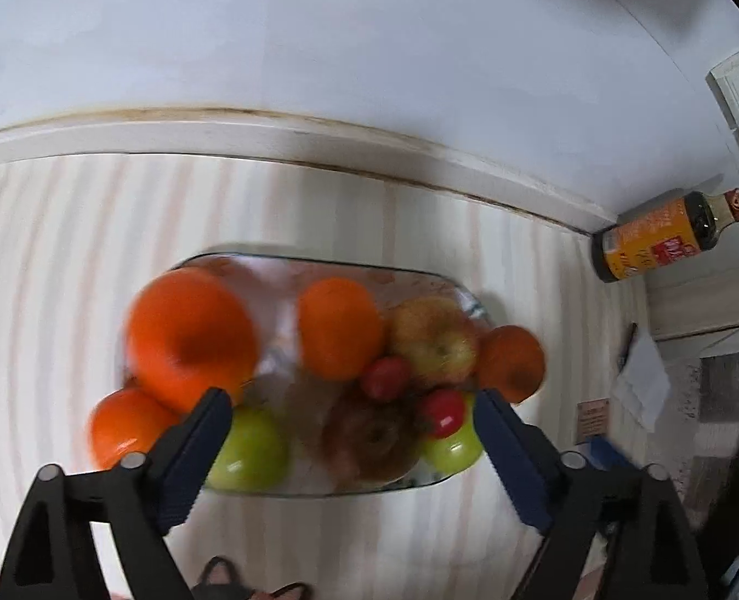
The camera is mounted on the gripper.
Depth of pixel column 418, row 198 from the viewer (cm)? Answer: 28.6 centimeters
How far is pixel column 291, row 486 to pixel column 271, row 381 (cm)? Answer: 7.8 centimeters
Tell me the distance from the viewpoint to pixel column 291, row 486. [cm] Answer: 20.4 centimeters
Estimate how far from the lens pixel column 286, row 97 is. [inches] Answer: 7.8 inches
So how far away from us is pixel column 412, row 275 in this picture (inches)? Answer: 9.5 inches
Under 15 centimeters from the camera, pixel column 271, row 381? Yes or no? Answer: No
